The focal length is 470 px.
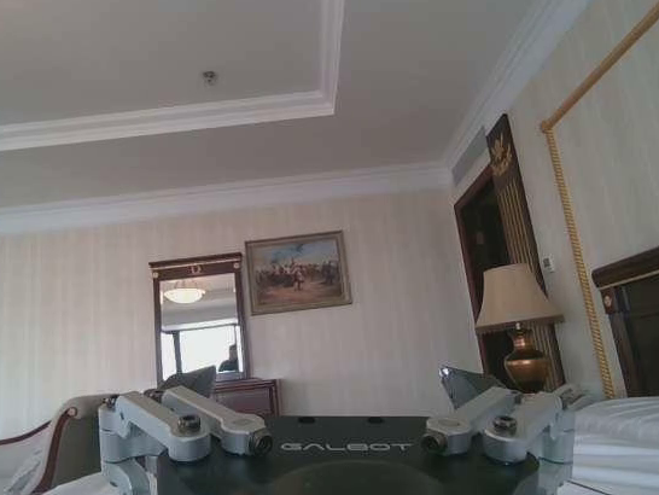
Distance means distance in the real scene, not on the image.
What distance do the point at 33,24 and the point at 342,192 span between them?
7.549 ft

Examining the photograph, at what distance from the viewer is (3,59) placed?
7.415ft

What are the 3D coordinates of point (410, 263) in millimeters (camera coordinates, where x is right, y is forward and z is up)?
(622, 3671, -129)

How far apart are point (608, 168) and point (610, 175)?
0.098 feet

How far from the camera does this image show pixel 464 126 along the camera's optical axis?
327.8 cm

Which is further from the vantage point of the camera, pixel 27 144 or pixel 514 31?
pixel 27 144

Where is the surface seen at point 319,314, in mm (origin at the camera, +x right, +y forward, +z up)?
(-79, 3545, -506)

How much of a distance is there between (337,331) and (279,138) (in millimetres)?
1450

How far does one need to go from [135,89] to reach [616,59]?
2300 millimetres

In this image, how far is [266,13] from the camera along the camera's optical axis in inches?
88.06

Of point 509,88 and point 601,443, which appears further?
point 509,88

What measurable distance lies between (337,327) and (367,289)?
37.3cm

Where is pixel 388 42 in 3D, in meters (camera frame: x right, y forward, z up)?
(0.289, 2.406, 1.017)

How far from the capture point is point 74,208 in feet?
12.02

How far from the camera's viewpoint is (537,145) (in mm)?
2451

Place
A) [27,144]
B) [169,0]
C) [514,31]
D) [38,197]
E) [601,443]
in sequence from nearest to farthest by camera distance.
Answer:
[601,443]
[169,0]
[514,31]
[27,144]
[38,197]

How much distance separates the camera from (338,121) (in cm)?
305.8

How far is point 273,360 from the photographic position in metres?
3.44

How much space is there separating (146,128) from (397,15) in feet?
5.24

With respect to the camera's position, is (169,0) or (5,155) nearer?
(169,0)

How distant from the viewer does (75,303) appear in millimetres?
3476

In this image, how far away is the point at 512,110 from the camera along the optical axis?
2.69 metres

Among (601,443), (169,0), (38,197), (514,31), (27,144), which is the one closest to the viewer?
(601,443)
